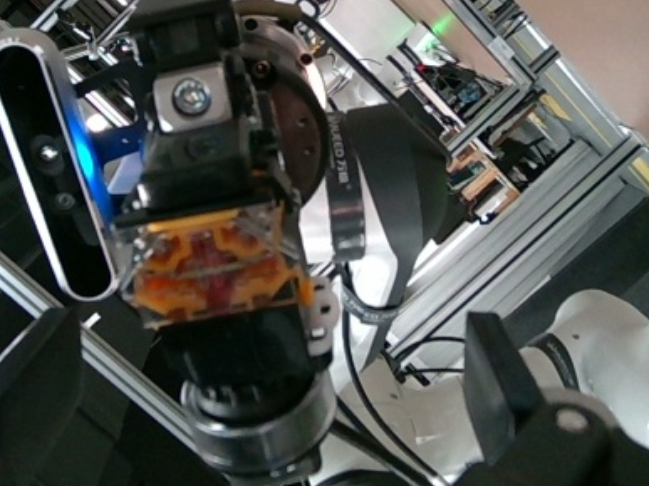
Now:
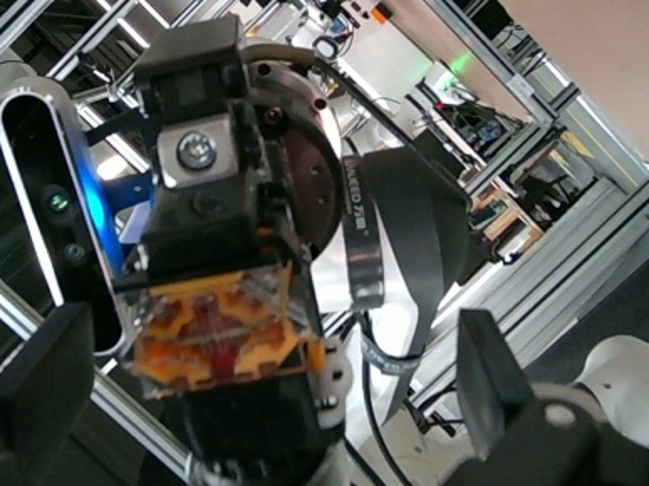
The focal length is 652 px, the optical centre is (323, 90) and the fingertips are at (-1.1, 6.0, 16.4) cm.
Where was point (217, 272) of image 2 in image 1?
[214, 209]
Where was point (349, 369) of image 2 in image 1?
[336, 305]
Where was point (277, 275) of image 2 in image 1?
[271, 213]
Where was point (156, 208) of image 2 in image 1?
[153, 152]
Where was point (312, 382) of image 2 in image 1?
[302, 314]
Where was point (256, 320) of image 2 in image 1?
[251, 255]
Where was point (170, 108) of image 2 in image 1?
[164, 56]
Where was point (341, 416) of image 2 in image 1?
[328, 346]
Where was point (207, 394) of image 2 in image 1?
[203, 324]
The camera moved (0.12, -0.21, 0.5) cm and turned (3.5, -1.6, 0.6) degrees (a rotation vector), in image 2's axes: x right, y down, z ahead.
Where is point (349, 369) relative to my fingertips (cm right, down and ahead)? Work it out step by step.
Same point in image 1: (336, 305)
Lens distortion: small, but the shift is too small to rely on once the turn is undone
Depth: about 19.1 cm
Right of the camera = (x - centre x) * depth / focal length = (349 - 323) * 19.1 / 652 = 0.8 cm
Down from the camera = (y - centre y) * depth / focal length = (369 - 90) * 19.1 / 652 = 8.2 cm
Offset = (right, down, depth) - fingertips = (0.8, 8.2, 19.1) - (-1.1, 6.0, 16.4) = (1.9, 2.2, 2.7) cm
If I closed now, would that point be between the fingertips? no
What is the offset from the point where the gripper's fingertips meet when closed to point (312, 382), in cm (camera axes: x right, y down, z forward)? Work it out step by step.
Same point in image 1: (302, 314)
Lens distortion: small, but the shift is too small to rely on once the turn is undone
Depth: about 17.1 cm
Right of the camera = (x - centre x) * depth / focal length = (312 - 323) * 17.1 / 652 = -0.3 cm
Down from the camera = (y - centre y) * depth / focal length = (382 - 90) * 17.1 / 652 = 7.7 cm
Offset = (right, down, depth) - fingertips = (-0.3, 7.7, 17.1) - (-1.1, 6.0, 16.4) = (0.8, 1.7, 0.7) cm
If I closed now, would that point be between the fingertips? no
